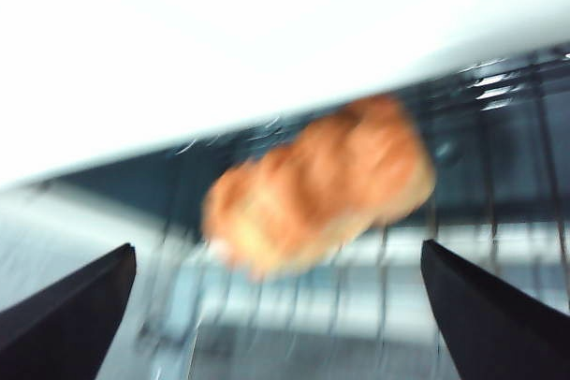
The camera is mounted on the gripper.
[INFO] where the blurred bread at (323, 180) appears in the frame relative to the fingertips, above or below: above
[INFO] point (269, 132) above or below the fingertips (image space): above
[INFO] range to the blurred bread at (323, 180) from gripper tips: 1.8 inches
